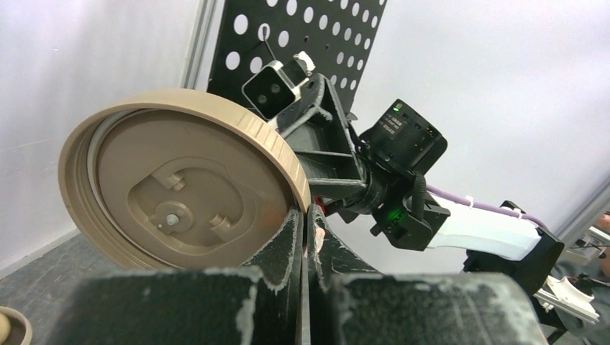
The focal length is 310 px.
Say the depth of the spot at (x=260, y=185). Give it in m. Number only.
0.142
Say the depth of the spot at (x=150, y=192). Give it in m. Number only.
0.156
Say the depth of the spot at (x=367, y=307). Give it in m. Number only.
0.031
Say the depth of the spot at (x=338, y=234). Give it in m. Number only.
0.893
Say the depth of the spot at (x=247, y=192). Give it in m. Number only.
0.146
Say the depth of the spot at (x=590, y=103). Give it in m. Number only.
0.652
